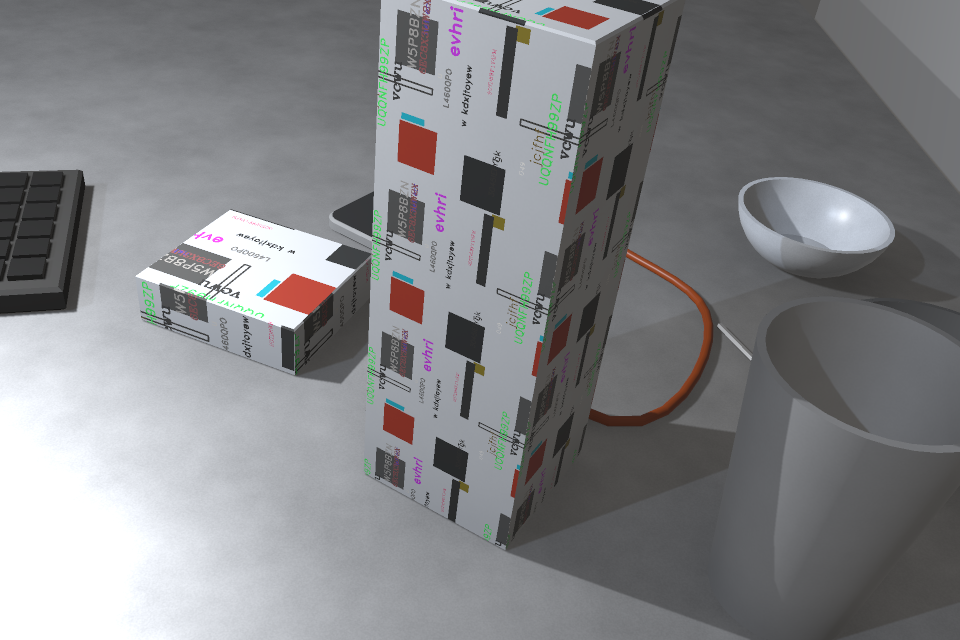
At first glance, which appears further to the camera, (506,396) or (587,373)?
(587,373)

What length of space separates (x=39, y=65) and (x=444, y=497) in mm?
538

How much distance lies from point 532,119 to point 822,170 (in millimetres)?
496

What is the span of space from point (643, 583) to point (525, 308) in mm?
131

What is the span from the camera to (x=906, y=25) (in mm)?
1525

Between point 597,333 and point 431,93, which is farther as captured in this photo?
point 597,333

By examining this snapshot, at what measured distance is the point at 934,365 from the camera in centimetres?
31.5

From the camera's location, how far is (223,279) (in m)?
0.44

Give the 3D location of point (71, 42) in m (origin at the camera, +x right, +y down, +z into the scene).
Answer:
(-0.336, -0.228, 0.740)

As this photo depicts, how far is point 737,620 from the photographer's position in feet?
1.12

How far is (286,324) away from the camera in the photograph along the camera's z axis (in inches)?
16.42

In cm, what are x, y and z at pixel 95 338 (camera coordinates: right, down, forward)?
(-18.7, 0.9, 43.8)

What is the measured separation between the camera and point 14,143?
0.59 metres

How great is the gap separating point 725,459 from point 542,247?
0.611ft

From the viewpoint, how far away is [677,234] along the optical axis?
1.908ft

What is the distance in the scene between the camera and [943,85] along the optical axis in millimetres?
1380

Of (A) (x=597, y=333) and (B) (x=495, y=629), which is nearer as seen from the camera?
(B) (x=495, y=629)

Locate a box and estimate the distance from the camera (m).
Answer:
[256,289], 0.437 m
